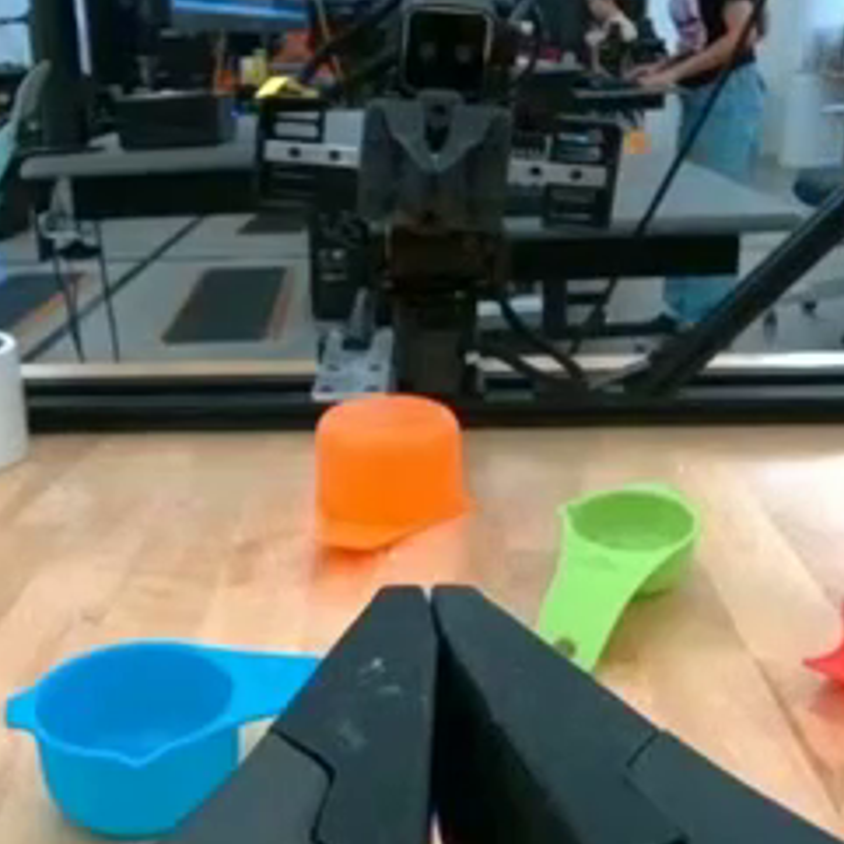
If the photo is cropped starting at the upper edge, would the light blue cup at x=131, y=712 be removed before the orange cup at x=390, y=436? Answer: no
To back away from the light blue cup at x=131, y=712, should the gripper move toward the right or left side of the image? Answer: right
Seen from the camera, is the motion left or right when the hand shifts sideways from where the light blue cup at x=131, y=712 is to where the orange cup at x=390, y=436 is? Answer: right
